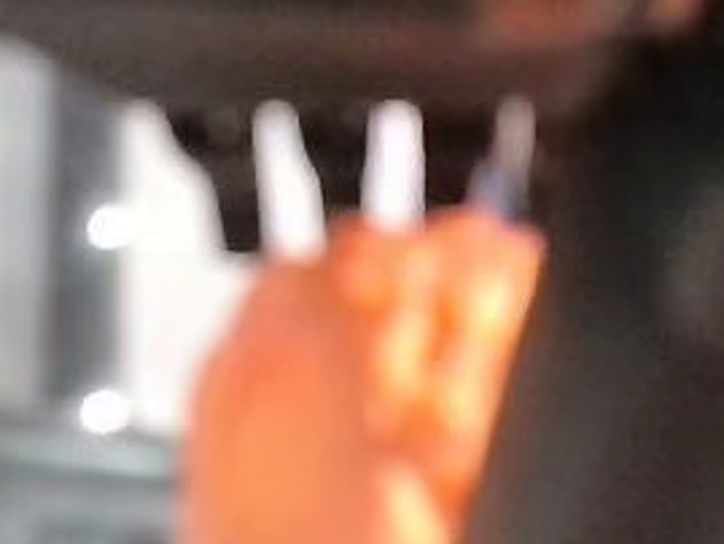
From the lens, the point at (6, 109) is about 78.0 cm away.
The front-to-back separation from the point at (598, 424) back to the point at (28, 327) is 64.9 cm.
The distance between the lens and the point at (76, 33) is 6.7 cm.
